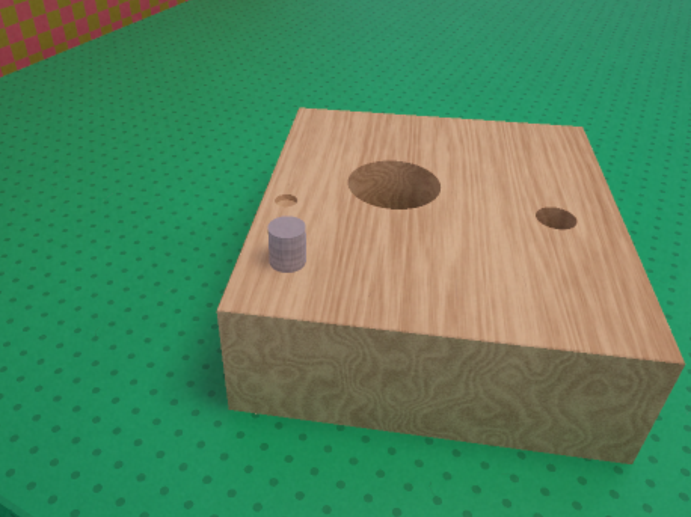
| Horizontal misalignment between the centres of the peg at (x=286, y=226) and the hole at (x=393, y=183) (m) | 0.079 |
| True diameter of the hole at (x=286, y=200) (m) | 0.011 |
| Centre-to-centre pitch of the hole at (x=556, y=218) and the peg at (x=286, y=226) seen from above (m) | 0.125 |
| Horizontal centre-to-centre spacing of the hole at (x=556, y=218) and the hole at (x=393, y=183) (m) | 0.076 |
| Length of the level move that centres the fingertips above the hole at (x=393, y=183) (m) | 0.219 |
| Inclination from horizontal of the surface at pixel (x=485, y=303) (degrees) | 0 |
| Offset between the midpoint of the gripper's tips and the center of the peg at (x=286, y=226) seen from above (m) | 0.150 |
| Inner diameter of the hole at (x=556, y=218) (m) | 0.018 |
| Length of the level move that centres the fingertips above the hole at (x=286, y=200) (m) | 0.196 |
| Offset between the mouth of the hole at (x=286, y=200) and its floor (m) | 0.003 |
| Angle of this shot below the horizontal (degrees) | 39 |
